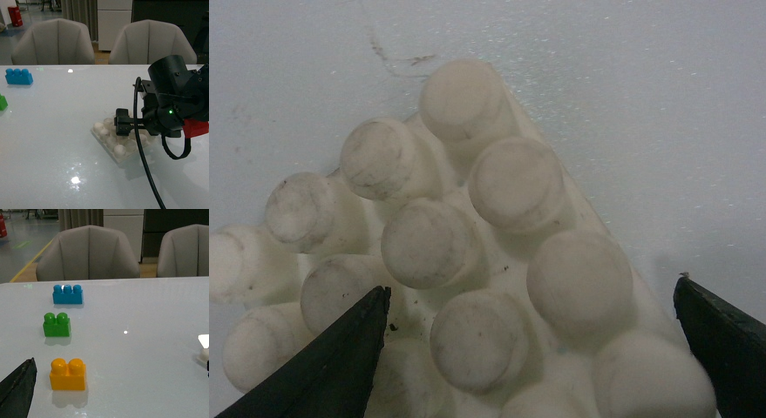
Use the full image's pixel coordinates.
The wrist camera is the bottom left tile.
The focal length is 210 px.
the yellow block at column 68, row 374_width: 6.6 cm.
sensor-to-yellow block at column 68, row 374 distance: 38.8 cm.
